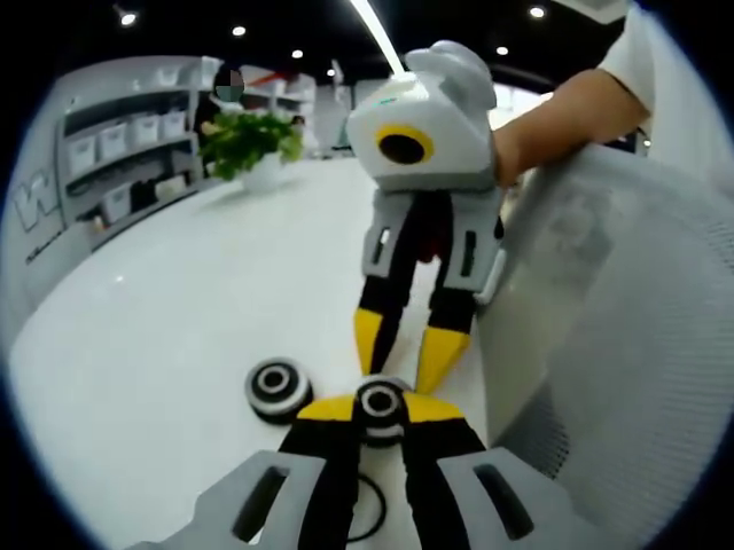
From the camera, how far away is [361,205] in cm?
49.4

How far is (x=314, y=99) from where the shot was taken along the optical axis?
3.621 metres

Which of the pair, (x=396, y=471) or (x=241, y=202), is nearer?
(x=396, y=471)

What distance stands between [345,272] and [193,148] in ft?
7.626

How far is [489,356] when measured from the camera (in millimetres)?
169

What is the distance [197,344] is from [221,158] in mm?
694

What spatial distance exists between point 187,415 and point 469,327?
195 millimetres

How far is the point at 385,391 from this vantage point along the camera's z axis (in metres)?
0.121

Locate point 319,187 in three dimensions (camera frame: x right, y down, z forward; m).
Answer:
(-0.165, -0.286, 0.689)

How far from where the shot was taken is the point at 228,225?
0.440 metres

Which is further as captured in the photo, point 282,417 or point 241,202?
point 241,202

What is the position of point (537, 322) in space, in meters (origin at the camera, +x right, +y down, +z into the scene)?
(0.120, 0.030, 0.149)

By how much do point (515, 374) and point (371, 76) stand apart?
210.79 inches

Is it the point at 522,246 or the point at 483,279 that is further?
the point at 522,246

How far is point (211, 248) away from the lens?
0.345 metres

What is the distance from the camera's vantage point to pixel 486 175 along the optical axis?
10.8cm

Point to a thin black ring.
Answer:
(369, 508)

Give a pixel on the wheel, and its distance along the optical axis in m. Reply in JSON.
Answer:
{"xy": [379, 401], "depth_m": 0.119}

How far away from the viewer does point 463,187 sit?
4.89 inches
